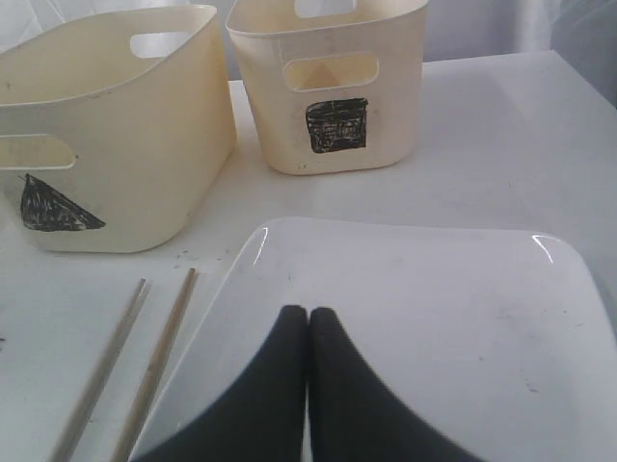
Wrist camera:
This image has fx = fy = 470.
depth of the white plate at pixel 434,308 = 31.6 cm.
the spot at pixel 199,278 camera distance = 37.5 cm.
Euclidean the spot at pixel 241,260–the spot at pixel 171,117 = 13.0 cm.
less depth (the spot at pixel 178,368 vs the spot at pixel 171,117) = The spot at pixel 178,368.
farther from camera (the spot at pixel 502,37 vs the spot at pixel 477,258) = The spot at pixel 502,37.
